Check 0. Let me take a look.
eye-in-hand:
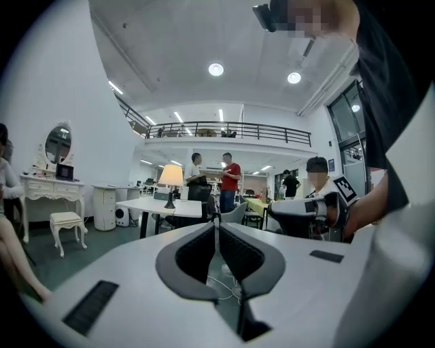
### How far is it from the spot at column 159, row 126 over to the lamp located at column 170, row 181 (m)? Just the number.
4.99

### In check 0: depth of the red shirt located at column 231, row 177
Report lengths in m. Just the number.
2.21

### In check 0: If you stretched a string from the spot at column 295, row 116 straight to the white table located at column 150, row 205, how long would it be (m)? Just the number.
6.01

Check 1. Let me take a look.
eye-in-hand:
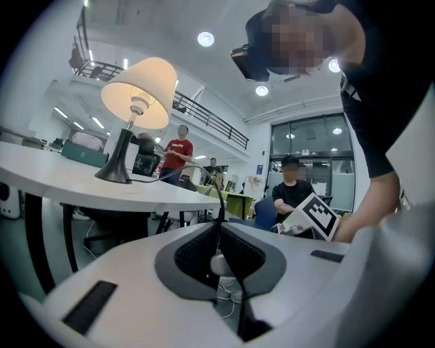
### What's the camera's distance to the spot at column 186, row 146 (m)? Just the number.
1.73

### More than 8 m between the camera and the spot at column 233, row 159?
No.

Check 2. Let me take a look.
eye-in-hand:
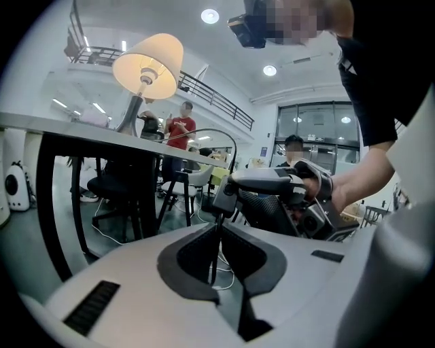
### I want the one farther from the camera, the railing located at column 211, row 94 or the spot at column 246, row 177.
railing located at column 211, row 94

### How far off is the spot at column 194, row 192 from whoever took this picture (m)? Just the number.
1.04

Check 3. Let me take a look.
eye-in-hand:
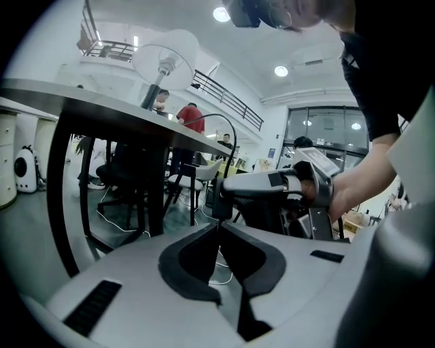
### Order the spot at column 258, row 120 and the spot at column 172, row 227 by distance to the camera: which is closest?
spot at column 172, row 227

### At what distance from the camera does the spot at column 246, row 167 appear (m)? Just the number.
5.07

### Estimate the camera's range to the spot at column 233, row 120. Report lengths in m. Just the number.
3.71

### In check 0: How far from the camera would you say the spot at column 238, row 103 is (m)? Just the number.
4.08

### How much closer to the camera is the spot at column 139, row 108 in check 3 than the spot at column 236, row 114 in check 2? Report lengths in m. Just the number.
4.06

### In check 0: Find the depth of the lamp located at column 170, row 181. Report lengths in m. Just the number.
0.75

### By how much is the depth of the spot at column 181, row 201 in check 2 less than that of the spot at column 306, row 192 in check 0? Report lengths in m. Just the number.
1.79

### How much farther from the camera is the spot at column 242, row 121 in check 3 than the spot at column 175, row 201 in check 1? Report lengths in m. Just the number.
3.70

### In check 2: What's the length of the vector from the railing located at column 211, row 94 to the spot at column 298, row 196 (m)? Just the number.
4.40

